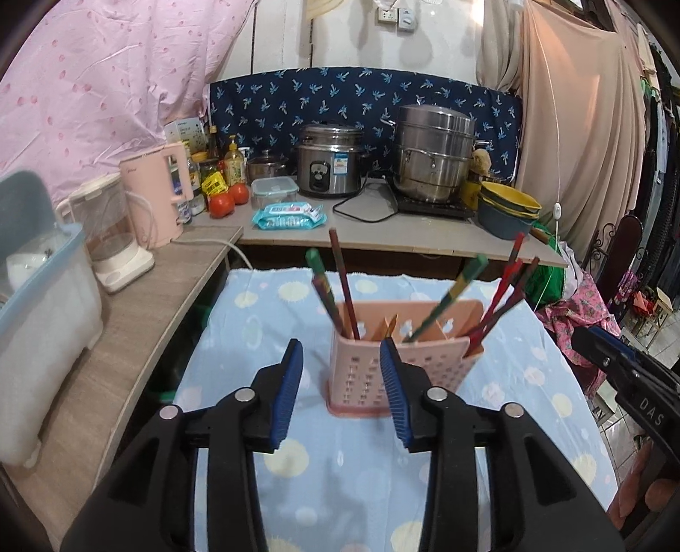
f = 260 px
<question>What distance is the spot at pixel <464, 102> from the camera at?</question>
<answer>88.7 centimetres.</answer>
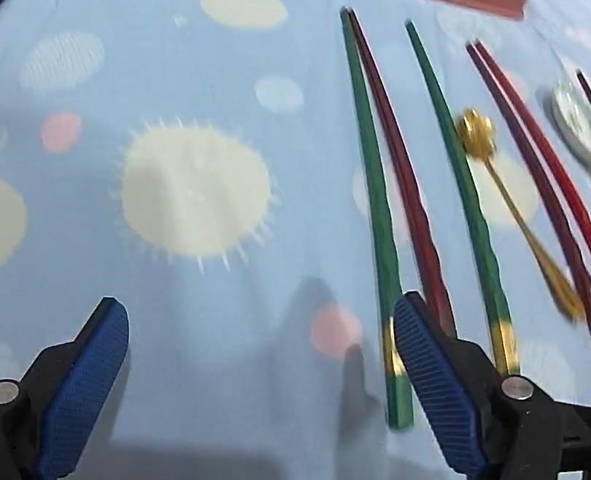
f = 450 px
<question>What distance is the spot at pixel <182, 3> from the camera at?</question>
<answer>23.5 centimetres.</answer>
